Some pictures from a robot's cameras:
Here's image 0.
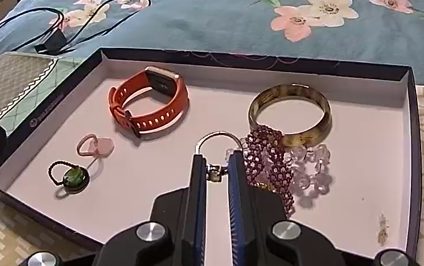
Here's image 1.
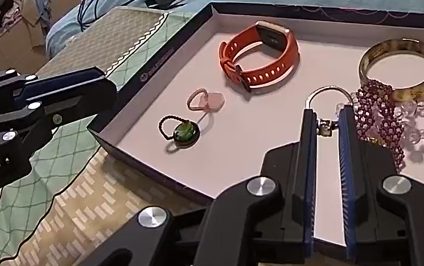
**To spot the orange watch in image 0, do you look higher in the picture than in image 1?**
No

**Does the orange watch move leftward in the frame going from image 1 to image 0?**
Yes

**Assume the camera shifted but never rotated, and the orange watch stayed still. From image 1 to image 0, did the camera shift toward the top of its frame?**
Yes

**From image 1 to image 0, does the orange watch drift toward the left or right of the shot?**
Left

